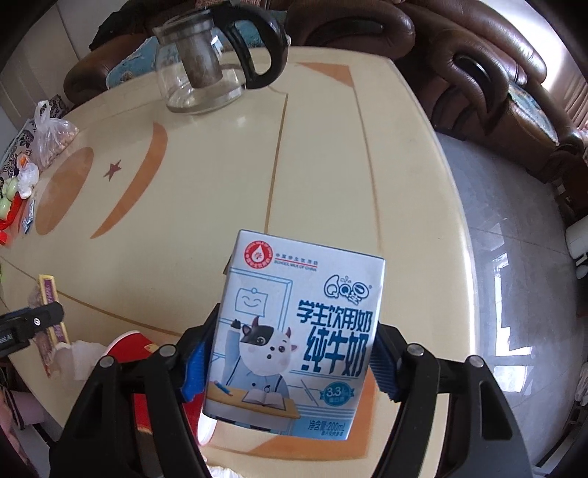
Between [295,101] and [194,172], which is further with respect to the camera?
[295,101]

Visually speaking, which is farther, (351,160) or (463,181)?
(463,181)

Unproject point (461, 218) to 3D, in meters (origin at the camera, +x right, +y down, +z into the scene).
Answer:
(0.190, -0.033, 0.198)

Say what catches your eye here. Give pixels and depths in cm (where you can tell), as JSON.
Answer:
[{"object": "milk carton", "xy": [297, 331], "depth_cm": 8.1}, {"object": "card box", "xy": [47, 290]}, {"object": "glass teapot", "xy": [206, 66]}, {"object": "red cup", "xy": [128, 349], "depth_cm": 12.4}, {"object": "brown leather sofa", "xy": [495, 74]}]

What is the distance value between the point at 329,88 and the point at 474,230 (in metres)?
0.817

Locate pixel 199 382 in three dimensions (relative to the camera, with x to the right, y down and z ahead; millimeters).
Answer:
(-36, 53, 72)

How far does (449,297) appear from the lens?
17.0cm

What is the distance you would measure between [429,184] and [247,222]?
0.662ft

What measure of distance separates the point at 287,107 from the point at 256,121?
49 millimetres

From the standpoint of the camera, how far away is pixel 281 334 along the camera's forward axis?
0.080 meters

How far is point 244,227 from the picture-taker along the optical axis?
0.198m

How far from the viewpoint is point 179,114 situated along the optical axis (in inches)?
10.65

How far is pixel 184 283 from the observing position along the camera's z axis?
0.181 meters

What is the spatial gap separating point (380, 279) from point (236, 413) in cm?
8.1

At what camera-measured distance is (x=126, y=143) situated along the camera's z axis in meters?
0.258

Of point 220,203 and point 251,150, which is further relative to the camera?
point 251,150

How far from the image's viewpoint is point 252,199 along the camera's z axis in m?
0.209

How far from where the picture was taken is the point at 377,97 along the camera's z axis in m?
0.273
